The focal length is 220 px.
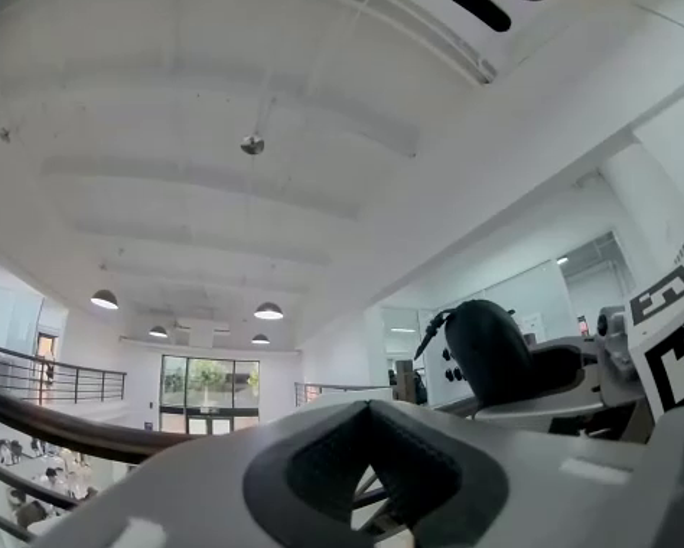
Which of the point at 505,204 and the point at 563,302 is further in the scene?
the point at 563,302

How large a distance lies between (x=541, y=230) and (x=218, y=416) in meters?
10.02

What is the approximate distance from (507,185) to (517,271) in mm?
2284

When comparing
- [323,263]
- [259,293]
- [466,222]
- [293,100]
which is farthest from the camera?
[259,293]

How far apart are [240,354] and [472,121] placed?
801.3 cm

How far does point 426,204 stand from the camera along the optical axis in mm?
2264

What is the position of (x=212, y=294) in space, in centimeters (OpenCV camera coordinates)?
(-358.6, 52.0, 567.7)

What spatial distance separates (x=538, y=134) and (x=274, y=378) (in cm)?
808.9

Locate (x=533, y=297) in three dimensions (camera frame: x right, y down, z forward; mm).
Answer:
(2919, 308, 2586)

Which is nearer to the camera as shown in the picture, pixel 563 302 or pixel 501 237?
pixel 563 302

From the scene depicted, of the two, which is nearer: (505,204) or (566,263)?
(505,204)

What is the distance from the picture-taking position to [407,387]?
219.2cm

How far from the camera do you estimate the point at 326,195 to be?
11.323 ft

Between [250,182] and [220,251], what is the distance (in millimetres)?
1922

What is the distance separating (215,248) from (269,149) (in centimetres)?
244.1

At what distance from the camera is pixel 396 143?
2.49 metres

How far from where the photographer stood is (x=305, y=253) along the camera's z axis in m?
4.78

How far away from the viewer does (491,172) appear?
1.51 metres

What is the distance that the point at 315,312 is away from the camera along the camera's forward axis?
5460 millimetres

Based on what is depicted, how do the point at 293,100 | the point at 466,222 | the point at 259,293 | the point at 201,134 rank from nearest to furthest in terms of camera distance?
1. the point at 466,222
2. the point at 293,100
3. the point at 201,134
4. the point at 259,293

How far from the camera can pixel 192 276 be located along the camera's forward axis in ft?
16.40

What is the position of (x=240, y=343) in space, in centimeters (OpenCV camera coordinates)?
(-335.8, 221.3, 665.2)

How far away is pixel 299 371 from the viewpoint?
274.96 inches
